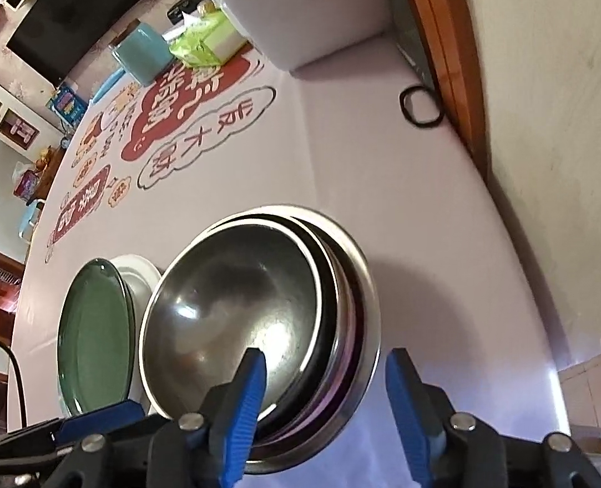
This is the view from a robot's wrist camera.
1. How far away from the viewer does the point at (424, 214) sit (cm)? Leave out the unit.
20.7
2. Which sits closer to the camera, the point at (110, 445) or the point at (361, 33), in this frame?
point at (110, 445)
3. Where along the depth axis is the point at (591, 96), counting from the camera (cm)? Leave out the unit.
6.7
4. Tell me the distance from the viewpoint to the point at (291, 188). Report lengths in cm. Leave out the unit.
27.3
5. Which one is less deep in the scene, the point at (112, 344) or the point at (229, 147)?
point at (112, 344)
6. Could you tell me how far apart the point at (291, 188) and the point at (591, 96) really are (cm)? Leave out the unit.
22.7
